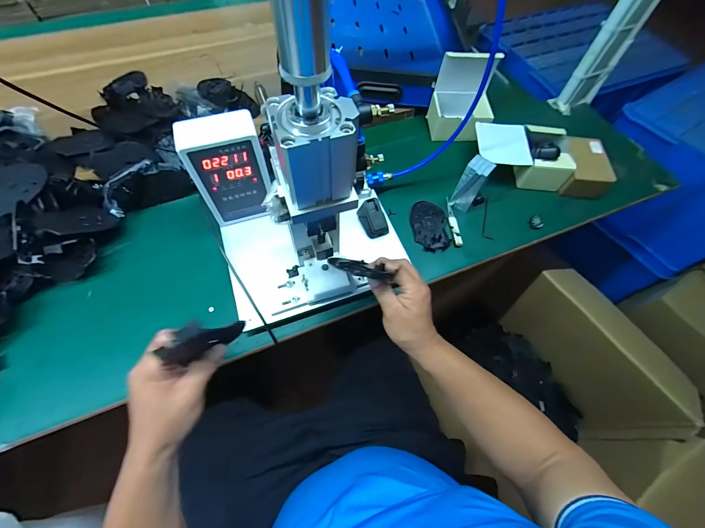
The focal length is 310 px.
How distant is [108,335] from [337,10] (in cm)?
104.5

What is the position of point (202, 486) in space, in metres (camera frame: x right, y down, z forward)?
(-0.267, 0.397, 0.553)

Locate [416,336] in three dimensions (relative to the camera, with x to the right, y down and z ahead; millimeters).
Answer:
(88, 99, 425)

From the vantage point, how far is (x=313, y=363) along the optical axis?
1098mm

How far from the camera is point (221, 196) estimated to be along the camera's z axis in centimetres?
50.2

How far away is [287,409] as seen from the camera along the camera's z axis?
1.069 meters

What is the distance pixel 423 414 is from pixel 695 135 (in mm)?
1043

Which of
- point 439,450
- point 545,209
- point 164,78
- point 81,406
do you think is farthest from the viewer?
point 164,78

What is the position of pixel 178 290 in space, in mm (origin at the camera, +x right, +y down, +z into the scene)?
(-304, 46, 543)

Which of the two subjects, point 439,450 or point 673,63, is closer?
point 439,450

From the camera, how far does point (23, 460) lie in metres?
0.896

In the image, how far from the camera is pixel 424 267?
57.7cm

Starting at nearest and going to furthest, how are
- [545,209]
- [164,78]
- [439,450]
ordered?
[439,450] → [545,209] → [164,78]

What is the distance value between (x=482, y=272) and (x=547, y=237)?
1.099 ft

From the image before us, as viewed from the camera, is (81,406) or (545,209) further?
(545,209)

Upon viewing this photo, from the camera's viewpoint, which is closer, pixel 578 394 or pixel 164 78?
pixel 164 78

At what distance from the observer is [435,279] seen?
0.557 m

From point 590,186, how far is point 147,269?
86.1cm

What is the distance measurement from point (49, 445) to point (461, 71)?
1.523m

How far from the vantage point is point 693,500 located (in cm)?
67.2

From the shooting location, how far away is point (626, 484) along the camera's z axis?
0.812 m

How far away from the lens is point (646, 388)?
2.284ft

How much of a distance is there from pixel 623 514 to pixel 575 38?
137.5cm
